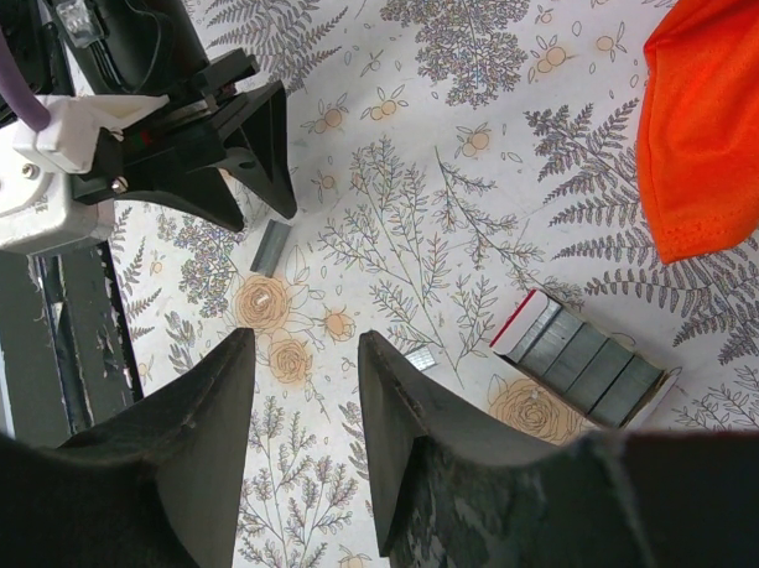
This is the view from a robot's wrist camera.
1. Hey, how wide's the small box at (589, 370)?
1.5 inches
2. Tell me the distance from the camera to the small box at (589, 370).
10.1 inches
